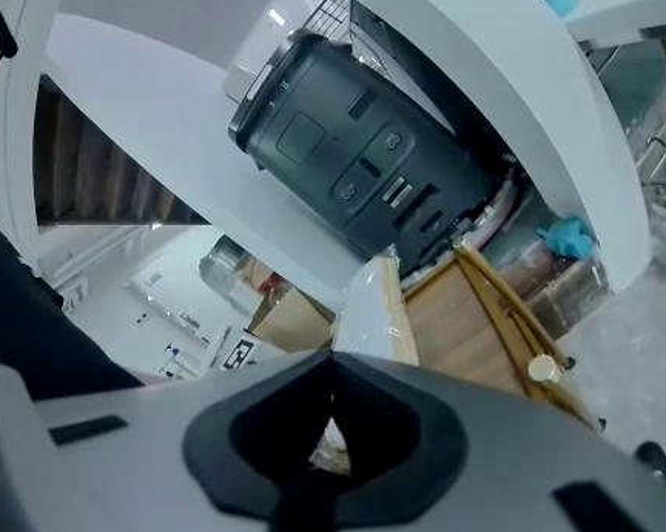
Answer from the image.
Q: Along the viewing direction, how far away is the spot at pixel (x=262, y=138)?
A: 74.1 centimeters
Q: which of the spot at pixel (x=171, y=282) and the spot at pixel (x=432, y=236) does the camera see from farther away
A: the spot at pixel (x=171, y=282)
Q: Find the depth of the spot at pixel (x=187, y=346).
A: 254.4 centimeters
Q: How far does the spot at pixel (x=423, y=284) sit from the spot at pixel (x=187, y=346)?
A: 302.7 centimeters
